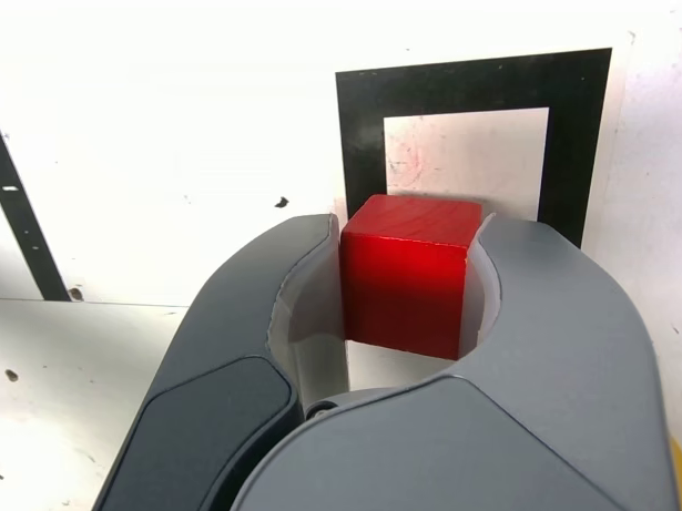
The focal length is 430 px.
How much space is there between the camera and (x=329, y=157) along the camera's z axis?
0.184 m

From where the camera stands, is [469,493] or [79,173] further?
[79,173]

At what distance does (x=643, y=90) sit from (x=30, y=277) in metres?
0.312

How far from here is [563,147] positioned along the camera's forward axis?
0.541ft

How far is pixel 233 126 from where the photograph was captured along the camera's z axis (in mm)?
187

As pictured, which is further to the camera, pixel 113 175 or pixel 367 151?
pixel 113 175

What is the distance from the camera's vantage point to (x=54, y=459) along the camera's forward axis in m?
0.327

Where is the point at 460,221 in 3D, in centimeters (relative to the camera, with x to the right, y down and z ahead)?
(3.8, -1.1, 13.8)

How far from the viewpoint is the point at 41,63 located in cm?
19.2

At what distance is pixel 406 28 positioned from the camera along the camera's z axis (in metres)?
0.158

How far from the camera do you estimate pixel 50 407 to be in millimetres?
300

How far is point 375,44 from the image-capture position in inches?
6.41

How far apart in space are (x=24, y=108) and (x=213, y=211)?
10.2cm

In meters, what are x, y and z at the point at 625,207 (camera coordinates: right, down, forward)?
(0.112, -0.019, 0.170)

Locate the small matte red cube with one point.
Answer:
(410,275)

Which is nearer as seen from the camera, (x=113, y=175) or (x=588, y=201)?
(x=588, y=201)

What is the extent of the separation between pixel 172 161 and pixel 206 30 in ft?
0.194

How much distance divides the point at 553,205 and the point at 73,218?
0.761ft
